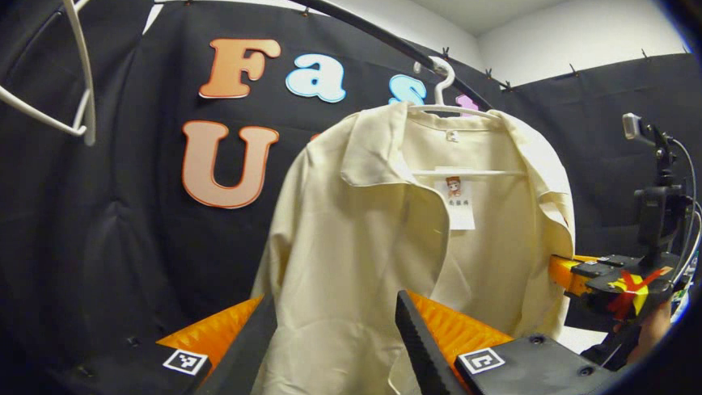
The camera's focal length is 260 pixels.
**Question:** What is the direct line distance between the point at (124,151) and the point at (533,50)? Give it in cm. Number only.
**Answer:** 286.0

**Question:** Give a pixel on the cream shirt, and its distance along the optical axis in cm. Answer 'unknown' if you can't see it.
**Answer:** (377,241), 28.4 cm

